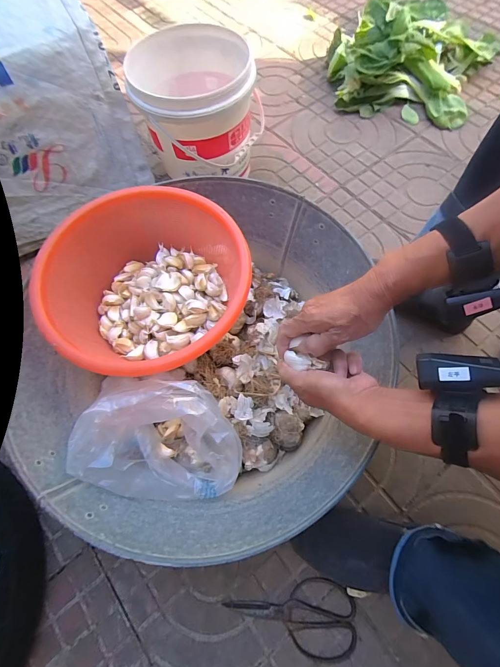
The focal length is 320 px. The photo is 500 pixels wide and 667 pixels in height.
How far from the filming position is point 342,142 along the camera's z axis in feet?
2.921

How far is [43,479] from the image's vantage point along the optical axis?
42.8cm

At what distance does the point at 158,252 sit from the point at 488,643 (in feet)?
2.203

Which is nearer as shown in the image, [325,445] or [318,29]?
[325,445]

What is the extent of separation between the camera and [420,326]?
666 mm

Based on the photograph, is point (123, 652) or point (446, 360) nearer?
point (446, 360)

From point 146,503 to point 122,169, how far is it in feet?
2.294

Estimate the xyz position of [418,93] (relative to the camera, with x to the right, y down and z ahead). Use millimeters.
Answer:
(488, -697, 912)

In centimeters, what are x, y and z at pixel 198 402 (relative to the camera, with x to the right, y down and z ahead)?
(-7.0, 9.5, 43.9)

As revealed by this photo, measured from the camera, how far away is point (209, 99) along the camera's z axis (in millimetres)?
598

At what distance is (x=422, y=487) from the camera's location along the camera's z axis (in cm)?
55.9

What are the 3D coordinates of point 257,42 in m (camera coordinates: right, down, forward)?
(0.027, -1.018, 1.098)

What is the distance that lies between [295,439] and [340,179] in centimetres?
68.2

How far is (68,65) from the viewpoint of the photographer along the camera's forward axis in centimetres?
58.8

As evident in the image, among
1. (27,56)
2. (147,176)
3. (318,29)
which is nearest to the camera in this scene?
(27,56)

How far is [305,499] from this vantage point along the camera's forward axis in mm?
423

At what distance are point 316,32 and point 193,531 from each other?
151.8 cm

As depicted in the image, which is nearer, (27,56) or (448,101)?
(27,56)

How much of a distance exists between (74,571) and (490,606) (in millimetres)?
596

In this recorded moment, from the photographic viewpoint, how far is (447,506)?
54.6 centimetres

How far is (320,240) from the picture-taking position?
1.906ft

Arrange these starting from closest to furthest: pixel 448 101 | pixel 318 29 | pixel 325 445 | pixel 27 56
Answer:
pixel 325 445 → pixel 27 56 → pixel 448 101 → pixel 318 29

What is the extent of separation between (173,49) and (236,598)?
43.73 inches
